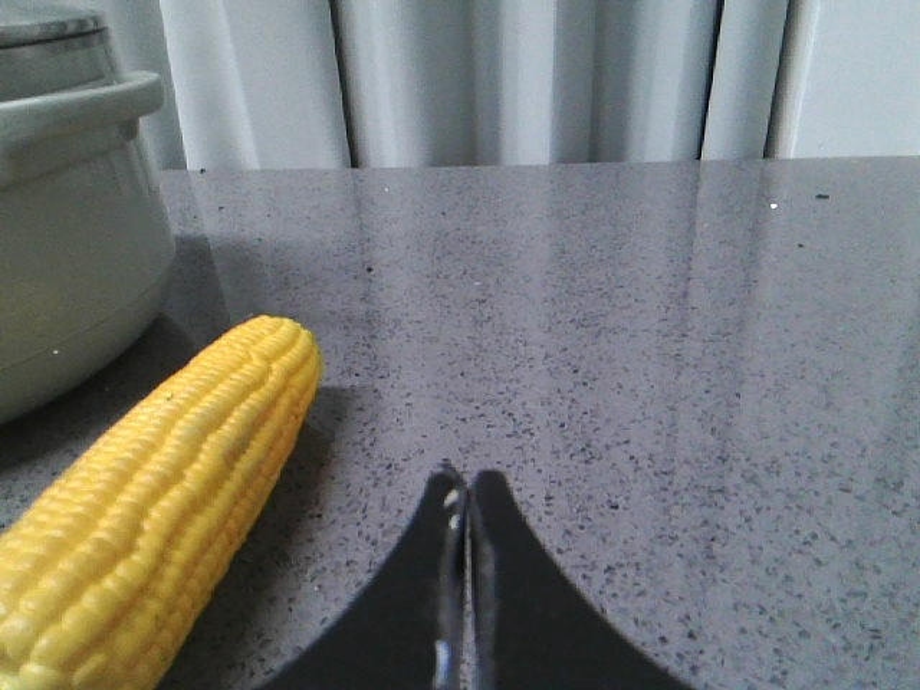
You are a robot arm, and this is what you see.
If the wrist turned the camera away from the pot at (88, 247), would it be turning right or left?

right

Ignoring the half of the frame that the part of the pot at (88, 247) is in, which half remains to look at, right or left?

right

